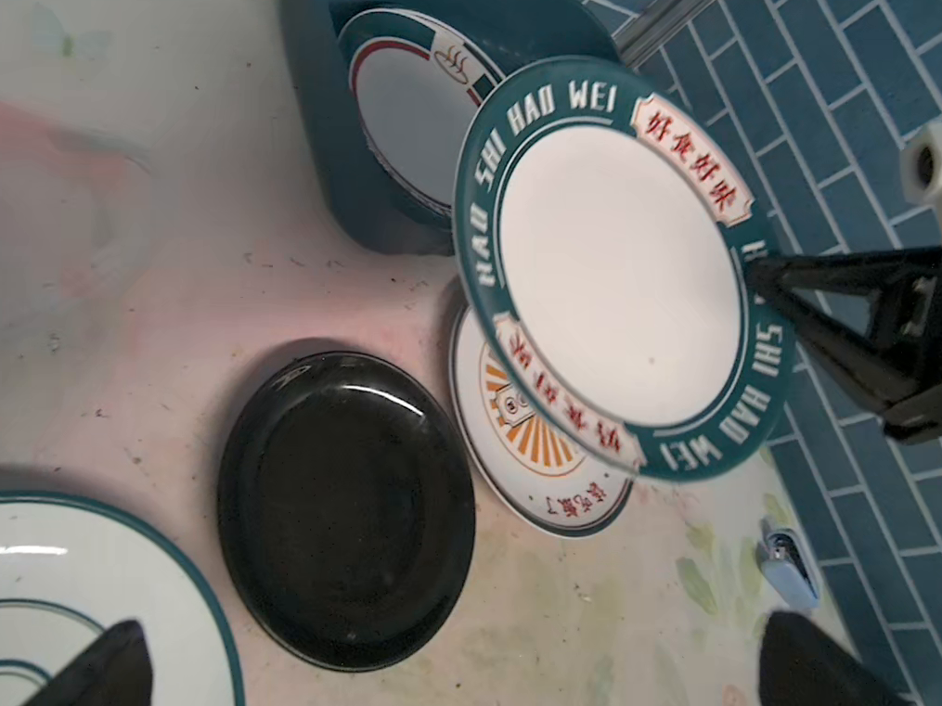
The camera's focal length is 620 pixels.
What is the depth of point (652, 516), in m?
0.495
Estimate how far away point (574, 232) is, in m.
0.268
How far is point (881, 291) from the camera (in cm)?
27.5
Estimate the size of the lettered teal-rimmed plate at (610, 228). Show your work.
Physical size ≈ 17.2 cm
Edge pixels: (506, 80), (740, 461)
Apparent size = √((740 - 506)² + (461 - 80)²) = 447 px
